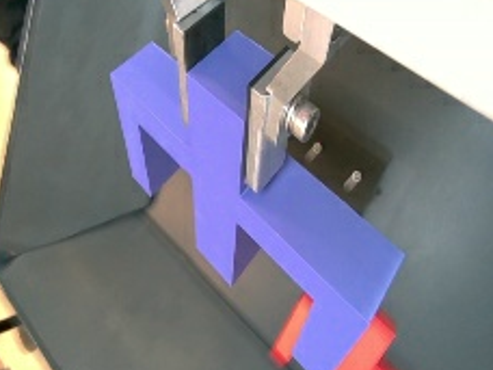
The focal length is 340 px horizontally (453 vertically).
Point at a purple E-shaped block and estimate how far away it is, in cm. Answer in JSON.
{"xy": [349, 269], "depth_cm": 13.1}
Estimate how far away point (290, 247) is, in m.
0.14
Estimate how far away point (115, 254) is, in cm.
51.1
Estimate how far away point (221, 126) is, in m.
0.13
